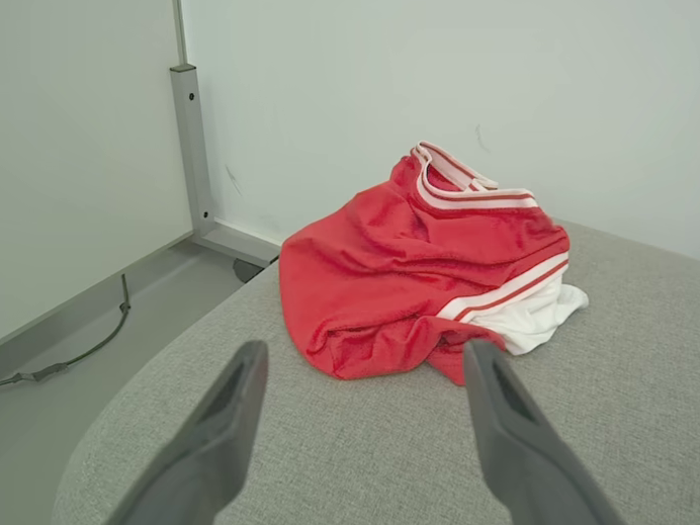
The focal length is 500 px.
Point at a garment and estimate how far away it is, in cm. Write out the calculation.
Position in the image: (412, 268)
Edges: (313, 365), (536, 203)
Apparent span = sqrt((536 - 313)^2 + (365 - 203)^2) = 276 px
Real span: about 19.6 cm
Depth = focal length * real span / apparent span = 500 * 19.6 / 276 = 35.5 cm
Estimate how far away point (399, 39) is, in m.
0.668
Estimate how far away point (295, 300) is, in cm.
36.4
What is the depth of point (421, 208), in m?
0.391
